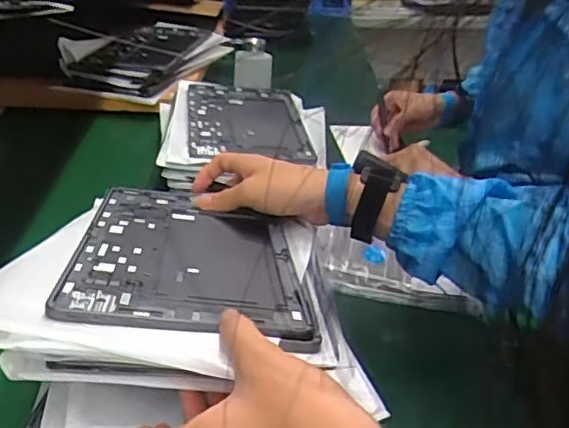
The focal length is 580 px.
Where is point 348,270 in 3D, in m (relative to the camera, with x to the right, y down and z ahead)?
(0.069, 0.061, 0.631)

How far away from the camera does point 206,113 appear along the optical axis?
2.552ft

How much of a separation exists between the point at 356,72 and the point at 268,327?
60.9cm

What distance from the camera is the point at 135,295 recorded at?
15.32 inches

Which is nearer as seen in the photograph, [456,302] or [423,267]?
[423,267]

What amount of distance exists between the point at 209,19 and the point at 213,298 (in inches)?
26.80

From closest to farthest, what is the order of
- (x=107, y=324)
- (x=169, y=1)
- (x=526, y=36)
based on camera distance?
(x=107, y=324) < (x=526, y=36) < (x=169, y=1)

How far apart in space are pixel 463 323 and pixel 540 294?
103 millimetres

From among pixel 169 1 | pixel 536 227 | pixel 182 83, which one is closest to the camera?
pixel 536 227

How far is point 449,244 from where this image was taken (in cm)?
48.7

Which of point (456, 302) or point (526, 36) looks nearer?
point (456, 302)

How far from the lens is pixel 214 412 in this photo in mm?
302

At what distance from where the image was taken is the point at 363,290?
613mm

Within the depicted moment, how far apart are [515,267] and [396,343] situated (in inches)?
5.83

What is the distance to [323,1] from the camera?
103.4cm

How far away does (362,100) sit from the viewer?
0.900 metres

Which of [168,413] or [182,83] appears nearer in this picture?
[168,413]

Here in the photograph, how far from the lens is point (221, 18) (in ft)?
3.296

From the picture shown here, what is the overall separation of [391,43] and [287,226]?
713mm

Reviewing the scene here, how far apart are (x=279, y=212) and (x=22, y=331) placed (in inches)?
10.23

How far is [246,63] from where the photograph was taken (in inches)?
34.43

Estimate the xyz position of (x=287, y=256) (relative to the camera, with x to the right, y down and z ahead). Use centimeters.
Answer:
(0.3, 3.5, 48.2)

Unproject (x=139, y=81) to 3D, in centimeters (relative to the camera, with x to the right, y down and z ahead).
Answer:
(-21.5, -19.5, 85.8)
